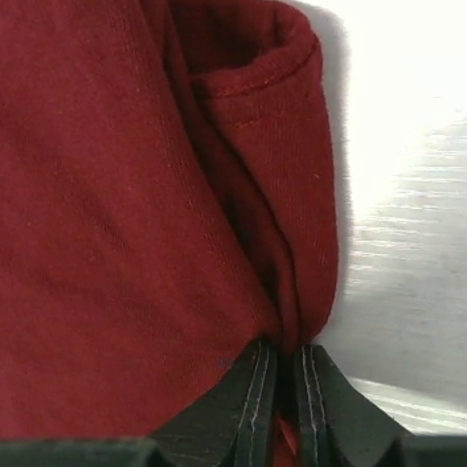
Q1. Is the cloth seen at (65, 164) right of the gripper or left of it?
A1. left

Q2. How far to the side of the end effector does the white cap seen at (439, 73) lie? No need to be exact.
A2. I don't see any white cap in this image.

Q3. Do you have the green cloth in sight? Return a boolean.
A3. false

